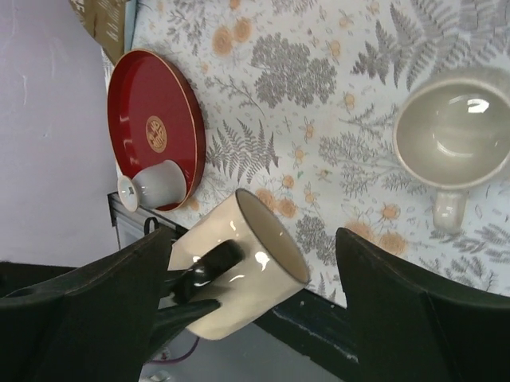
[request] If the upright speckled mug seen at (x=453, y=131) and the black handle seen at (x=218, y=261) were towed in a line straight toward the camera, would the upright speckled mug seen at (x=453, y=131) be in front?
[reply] no
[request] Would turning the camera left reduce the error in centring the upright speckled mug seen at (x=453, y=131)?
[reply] no
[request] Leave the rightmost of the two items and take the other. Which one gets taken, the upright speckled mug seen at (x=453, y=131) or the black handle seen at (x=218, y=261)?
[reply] the black handle
